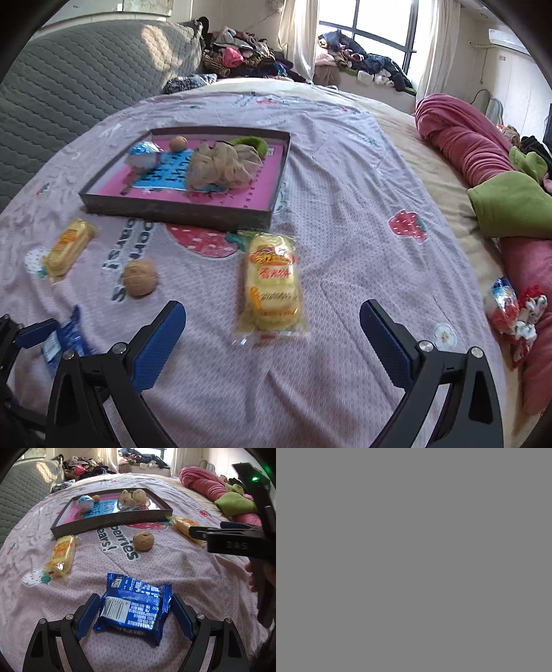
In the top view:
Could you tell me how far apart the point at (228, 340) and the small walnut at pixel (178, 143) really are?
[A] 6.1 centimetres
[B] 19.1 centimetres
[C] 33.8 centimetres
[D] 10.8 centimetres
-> [C]
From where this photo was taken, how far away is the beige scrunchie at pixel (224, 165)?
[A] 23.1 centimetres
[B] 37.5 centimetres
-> [A]
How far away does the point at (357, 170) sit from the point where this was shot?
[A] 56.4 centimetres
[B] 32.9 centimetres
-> [B]
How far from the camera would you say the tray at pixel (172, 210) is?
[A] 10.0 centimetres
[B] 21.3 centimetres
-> [B]
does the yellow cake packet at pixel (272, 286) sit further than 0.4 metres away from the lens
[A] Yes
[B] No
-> [B]
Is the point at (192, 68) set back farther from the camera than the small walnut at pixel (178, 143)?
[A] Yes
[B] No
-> [A]
